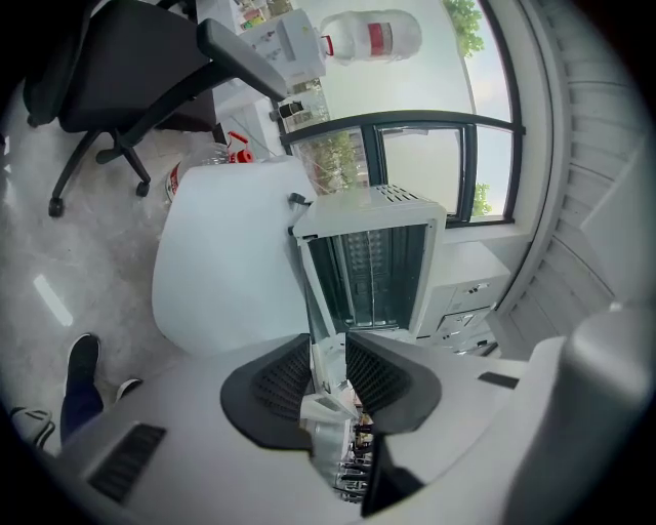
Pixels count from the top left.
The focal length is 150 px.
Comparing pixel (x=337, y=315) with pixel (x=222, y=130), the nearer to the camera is pixel (x=337, y=315).
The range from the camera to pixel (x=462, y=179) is 40.8 inches.
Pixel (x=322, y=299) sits 13.9 inches from the camera.
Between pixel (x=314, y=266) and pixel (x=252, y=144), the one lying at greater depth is pixel (x=252, y=144).
